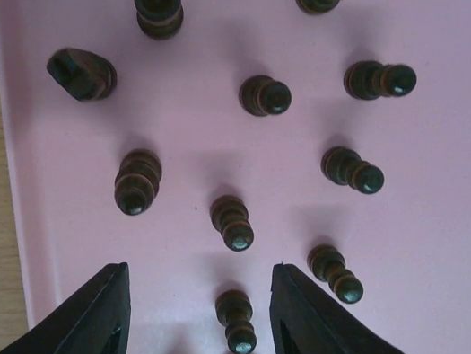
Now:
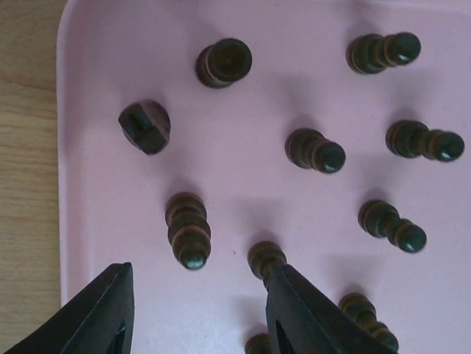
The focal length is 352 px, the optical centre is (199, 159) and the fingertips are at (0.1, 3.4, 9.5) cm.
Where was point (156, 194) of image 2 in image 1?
[110, 152]
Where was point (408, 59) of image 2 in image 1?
out of view
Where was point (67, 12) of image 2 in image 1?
out of view
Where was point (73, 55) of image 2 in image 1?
[9, 11]
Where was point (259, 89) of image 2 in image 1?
[205, 37]
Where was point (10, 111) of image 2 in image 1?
out of view
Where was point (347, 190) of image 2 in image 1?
[307, 138]
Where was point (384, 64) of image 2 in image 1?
out of view
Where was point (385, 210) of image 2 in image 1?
[346, 156]
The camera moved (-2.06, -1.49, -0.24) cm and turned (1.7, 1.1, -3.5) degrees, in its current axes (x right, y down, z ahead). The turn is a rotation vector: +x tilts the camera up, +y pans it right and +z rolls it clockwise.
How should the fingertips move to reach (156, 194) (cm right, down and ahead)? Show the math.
Same point in image 1: (110, 152)
Lens distortion: small
Without the rotation = (110, 152) rotated by (-1.7, -1.1, 3.5) degrees = (103, 157)
Shift in x = 103 - 156 = -53 px
Pixels from centre = 103 - 199 = -96 px
Depth = (focal length × move right - pixels from centre × move ahead) / shift = (352 × (-2.06) - (-96) × (-0.24)) / (-53) = (-725.12 - 23.04) / (-53) = -748.16 / (-53) = 14.1 cm
Right of the camera = (x - centre x) × depth / focal length = (156 - 199) × 14.1 / 352 = -1.7 cm
Down from the camera = (y - centre y) × depth / focal length = (194 - 159) × 14.1 / 352 = 1.4 cm
Offset = (right, down, depth) - fingertips = (-1.7, 1.4, 14.1) - (0.1, 3.4, 9.5) = (-1.8, -2.0, 4.6) cm
Between the fingers? no
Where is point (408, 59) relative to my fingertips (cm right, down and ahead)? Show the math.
Same point in image 1: out of view, so can't triangulate
Depth by eye ≈ 11.4 cm
Right of the camera = (x - centre x) × depth / focal length = (408 - 199) × 11.4 / 352 = 6.8 cm
Down from the camera = (y - centre y) × depth / focal length = (59 - 159) × 11.4 / 352 = -3.2 cm
Offset = (right, down, depth) - fingertips = (6.8, -3.2, 11.4) - (0.1, 3.4, 9.5) = (6.7, -6.6, 1.9) cm
Between the fingers? no
